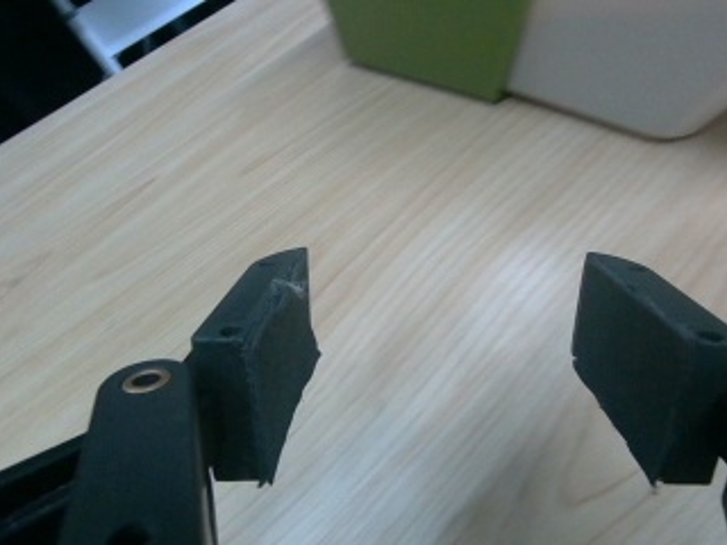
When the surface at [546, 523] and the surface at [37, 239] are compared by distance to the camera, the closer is the surface at [546, 523].
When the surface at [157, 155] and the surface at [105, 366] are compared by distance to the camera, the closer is the surface at [105, 366].
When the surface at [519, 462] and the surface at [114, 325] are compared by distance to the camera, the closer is the surface at [519, 462].
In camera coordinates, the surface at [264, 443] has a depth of 7.7 centimeters.
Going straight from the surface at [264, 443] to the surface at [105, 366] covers 17.0 centimeters.
